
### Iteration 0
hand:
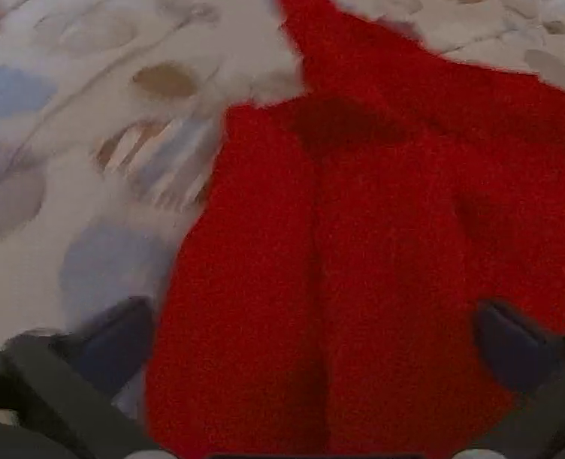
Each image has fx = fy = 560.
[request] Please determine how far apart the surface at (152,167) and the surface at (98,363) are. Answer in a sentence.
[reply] From the surface at (152,167) to the surface at (98,363) it is 15.1 cm.
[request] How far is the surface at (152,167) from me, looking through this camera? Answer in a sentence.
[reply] The distance from the camera to the surface at (152,167) is 25.4 cm.

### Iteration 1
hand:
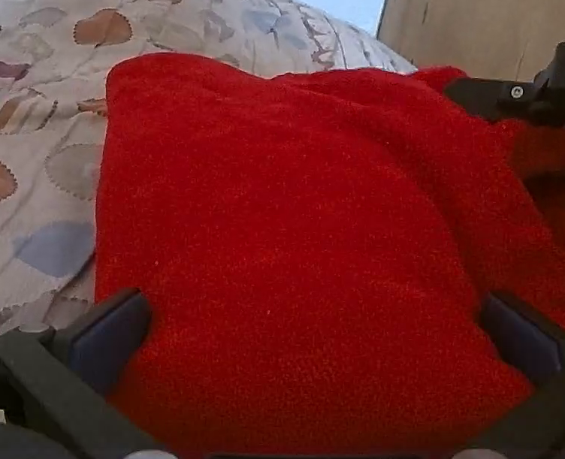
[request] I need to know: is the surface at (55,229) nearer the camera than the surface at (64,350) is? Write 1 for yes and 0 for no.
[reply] 0
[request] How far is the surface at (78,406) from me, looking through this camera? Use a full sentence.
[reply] The distance between the camera and the surface at (78,406) comes out to 7.7 cm.
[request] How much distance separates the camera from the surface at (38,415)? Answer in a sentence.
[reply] In camera coordinates, the surface at (38,415) has a depth of 7.9 cm.
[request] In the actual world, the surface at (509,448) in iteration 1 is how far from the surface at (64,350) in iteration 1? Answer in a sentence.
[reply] Measured in 3D, the distance from the surface at (509,448) in iteration 1 to the surface at (64,350) in iteration 1 is 8.3 cm.
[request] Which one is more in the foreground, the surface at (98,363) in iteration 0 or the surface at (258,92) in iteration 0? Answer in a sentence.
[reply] Of the surface at (98,363) in iteration 0 and the surface at (258,92) in iteration 0, the shallower in depth is the surface at (98,363) in iteration 0.
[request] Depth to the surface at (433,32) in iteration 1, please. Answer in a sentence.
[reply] The distance between the lens and the surface at (433,32) in iteration 1 is 136.2 cm.
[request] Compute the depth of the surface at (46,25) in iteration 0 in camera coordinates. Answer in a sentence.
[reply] The range from the camera to the surface at (46,25) in iteration 0 is 31.8 cm.
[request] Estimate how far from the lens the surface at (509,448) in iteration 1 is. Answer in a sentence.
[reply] The estimated depth of the surface at (509,448) in iteration 1 from the camera is 6.4 cm.
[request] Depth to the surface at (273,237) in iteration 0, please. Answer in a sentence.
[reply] Along the camera's viewing axis, the surface at (273,237) in iteration 0 is 21.4 cm out.
